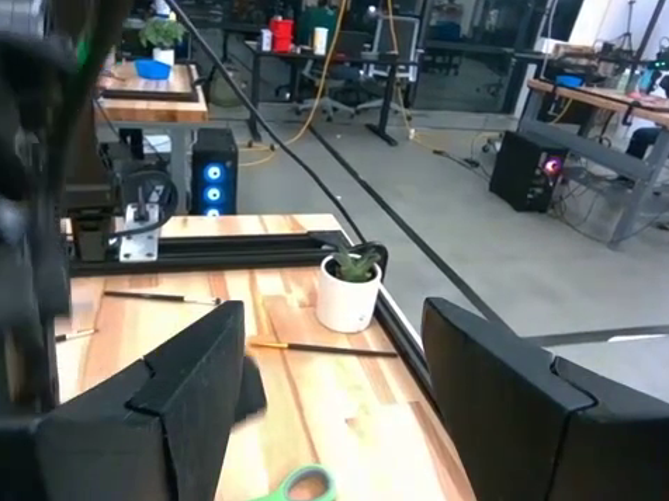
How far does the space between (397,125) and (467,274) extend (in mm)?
2975

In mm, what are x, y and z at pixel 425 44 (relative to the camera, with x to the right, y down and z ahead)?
(950, -2179, 4855)

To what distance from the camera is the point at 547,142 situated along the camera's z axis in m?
3.284

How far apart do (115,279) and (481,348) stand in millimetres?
612

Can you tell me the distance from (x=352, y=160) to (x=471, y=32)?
7.113 ft

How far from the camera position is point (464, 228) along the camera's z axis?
3017mm

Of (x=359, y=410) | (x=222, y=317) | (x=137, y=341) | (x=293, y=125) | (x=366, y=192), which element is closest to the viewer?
(x=222, y=317)

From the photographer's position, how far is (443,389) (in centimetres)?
9.7

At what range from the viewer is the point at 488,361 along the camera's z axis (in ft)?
0.261

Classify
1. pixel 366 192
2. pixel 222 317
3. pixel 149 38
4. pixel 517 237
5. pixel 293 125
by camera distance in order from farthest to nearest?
pixel 293 125 > pixel 366 192 > pixel 517 237 > pixel 149 38 > pixel 222 317

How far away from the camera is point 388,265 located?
246.4cm

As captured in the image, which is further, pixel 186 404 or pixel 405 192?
pixel 405 192

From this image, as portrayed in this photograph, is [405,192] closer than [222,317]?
No

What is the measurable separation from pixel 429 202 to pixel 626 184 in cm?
133.1

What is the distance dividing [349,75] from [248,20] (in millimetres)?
1055

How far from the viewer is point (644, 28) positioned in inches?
143.15

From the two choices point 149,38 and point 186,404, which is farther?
point 149,38

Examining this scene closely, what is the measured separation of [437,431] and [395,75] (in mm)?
4224

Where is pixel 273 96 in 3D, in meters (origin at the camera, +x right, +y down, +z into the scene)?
(-0.668, -1.683, 4.914)

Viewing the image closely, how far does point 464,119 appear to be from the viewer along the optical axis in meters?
5.318

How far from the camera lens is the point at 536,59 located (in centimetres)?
360.4

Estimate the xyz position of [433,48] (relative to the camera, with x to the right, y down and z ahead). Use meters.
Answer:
(1.047, -2.153, 4.902)

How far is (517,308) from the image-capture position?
228.2cm
